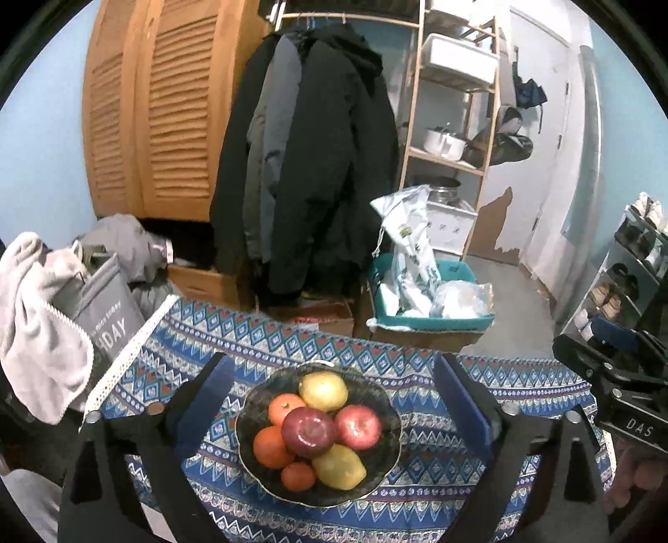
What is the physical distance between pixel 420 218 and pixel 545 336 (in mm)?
1155

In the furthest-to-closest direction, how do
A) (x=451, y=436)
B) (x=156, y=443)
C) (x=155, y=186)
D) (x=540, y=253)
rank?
1. (x=540, y=253)
2. (x=155, y=186)
3. (x=451, y=436)
4. (x=156, y=443)

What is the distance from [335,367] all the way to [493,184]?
5.362ft

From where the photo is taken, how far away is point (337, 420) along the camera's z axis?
329mm

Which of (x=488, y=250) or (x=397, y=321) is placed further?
(x=488, y=250)

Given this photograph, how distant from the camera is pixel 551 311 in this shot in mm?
1248

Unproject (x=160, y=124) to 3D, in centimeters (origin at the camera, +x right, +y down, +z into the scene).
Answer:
(-52.0, -47.7, 53.8)

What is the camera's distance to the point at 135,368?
35.8 cm

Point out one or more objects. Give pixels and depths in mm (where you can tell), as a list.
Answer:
- laundry bag (105, 309)
- wooden shelf rack (455, 105): 789 mm
- dark bowl (382, 460): 290 mm
- blue patterned tablecloth (443, 493)
- shoe rack (635, 267)

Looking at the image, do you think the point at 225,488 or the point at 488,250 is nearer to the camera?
the point at 225,488

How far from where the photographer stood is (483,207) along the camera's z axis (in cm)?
148.3

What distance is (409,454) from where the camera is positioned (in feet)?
1.012

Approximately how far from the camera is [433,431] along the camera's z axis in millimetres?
341

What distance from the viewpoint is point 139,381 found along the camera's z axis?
34.4 centimetres

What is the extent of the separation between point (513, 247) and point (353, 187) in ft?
5.509

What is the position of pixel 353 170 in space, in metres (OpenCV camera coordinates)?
(0.053, -0.273, 0.589)

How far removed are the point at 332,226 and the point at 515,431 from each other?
2.227 ft

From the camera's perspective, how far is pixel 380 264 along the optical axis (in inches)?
30.10
